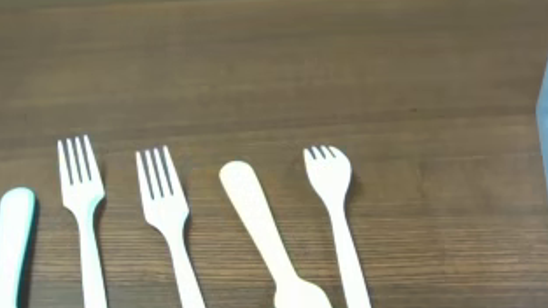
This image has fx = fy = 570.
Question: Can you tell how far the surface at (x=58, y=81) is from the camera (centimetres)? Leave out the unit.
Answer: 47.7

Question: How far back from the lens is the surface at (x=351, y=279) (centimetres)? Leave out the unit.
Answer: 30.5

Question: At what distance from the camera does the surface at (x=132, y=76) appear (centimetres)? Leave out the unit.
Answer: 48.1

